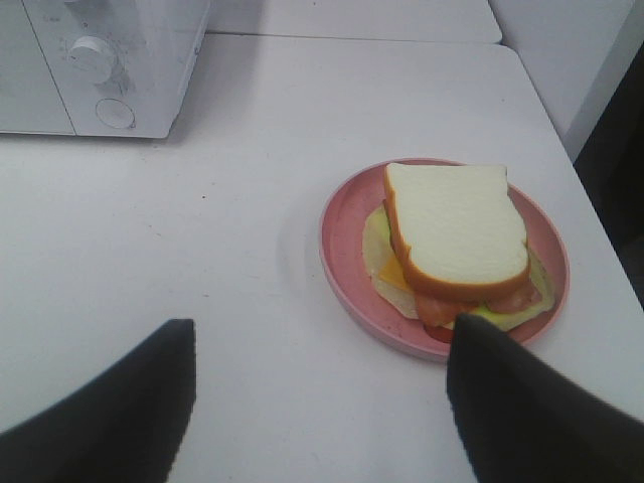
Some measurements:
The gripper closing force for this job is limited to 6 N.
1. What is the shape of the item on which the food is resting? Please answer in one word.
Round
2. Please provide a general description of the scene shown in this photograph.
A pink plate holding a sandwich made with white bread rests on the right side of a pale, mostly empty surface. A grey object with a round, knob-like feature stands at the upper left. Two dark, blurred shapes extend into the view from the bottom edge.
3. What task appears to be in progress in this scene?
A sandwich appears to be in the process of being assembled or served.
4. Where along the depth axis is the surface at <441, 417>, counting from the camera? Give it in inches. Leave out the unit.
14.1
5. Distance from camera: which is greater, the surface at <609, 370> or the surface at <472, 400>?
surface at <609, 370>
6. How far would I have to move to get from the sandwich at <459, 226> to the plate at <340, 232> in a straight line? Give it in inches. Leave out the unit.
4.1
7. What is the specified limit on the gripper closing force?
The limit is 6 N.
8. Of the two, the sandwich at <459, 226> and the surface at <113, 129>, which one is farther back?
surface at <113, 129>
